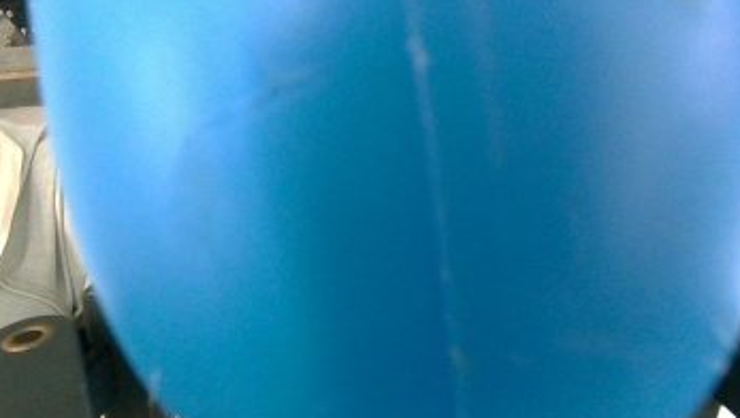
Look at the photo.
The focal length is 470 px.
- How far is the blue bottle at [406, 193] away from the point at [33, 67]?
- approx. 1596 mm
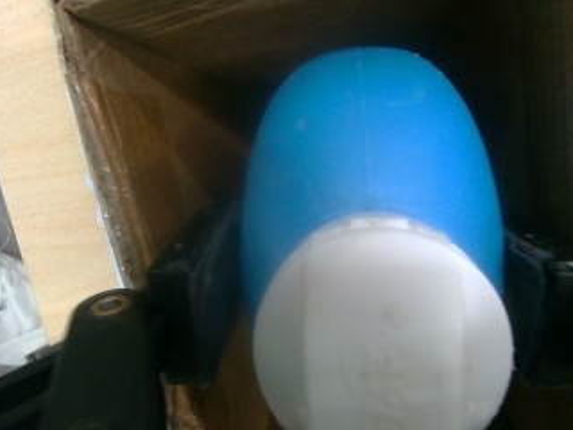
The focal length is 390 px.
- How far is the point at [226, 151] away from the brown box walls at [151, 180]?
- approx. 49 mm
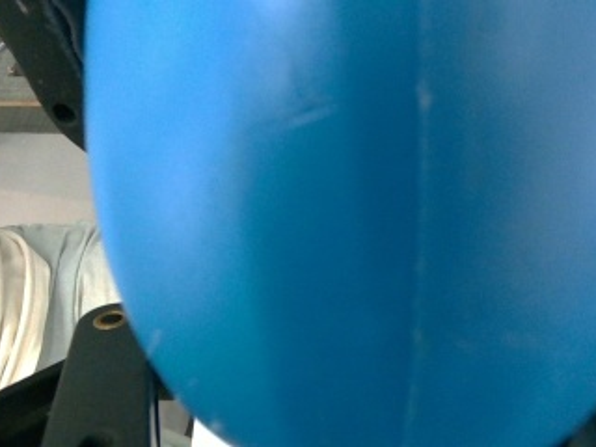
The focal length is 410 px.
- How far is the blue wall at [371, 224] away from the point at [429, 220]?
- approx. 7 mm
